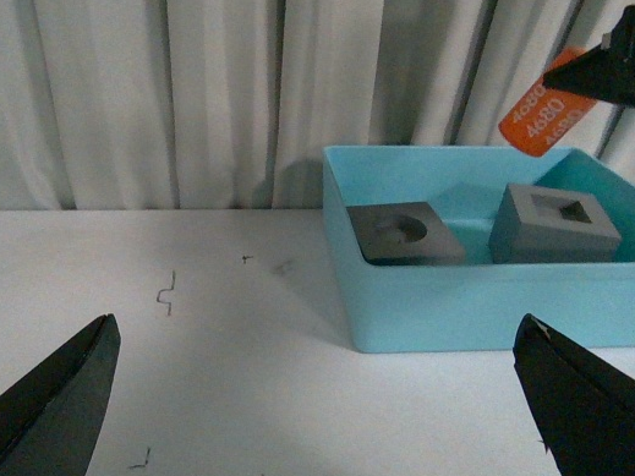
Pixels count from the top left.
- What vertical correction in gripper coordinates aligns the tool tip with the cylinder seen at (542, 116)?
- Down by 3.7 cm.
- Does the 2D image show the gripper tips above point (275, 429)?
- Yes.
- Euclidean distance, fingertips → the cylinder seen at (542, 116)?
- 30.8 cm.
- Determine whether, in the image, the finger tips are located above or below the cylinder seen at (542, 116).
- Below.
